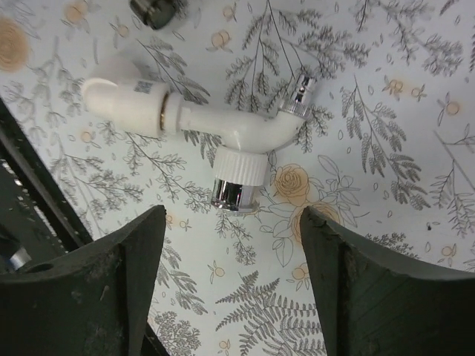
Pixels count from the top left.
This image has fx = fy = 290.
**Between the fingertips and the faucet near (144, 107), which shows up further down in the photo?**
In the photo, the fingertips appear further down.

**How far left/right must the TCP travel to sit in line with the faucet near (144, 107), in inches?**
My estimate is 2.2 inches left.

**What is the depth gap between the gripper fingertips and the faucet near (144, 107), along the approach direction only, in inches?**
The faucet near (144, 107): 2.8 inches.

